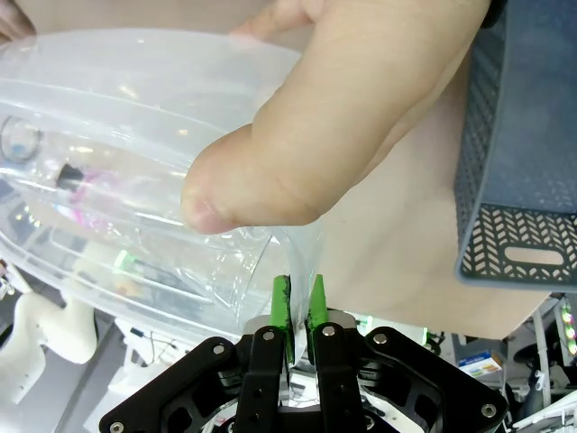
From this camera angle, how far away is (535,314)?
144.1 centimetres

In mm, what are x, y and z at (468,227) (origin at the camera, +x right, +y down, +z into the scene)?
(154, 3, 253)

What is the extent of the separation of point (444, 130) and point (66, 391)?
3.978m

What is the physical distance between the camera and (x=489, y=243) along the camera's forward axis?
317 millimetres

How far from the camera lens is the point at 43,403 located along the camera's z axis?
7.866ft

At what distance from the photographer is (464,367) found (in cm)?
146.2

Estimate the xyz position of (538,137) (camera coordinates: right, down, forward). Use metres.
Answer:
(0.279, -0.096, 0.282)

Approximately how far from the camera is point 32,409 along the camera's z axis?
2.269 meters

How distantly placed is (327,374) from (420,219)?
0.361 m

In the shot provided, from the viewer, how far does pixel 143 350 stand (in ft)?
3.764

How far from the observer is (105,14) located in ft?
1.011

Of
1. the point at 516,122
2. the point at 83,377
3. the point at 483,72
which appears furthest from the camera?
the point at 83,377

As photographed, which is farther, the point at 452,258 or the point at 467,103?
the point at 452,258

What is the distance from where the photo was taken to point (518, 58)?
237 millimetres

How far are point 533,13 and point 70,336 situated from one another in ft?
3.301

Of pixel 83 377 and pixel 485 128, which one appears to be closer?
pixel 485 128

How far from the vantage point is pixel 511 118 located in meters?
0.281

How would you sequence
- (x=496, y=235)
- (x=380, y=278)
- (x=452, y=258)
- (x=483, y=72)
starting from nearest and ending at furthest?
(x=483, y=72) < (x=496, y=235) < (x=452, y=258) < (x=380, y=278)

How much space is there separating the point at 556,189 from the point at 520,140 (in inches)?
3.73

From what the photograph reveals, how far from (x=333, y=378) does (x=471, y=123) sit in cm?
28.6

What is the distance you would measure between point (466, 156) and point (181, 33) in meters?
0.334

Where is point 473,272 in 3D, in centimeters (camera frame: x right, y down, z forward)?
(18.7, 4.9, 29.2)

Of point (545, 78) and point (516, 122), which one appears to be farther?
point (516, 122)
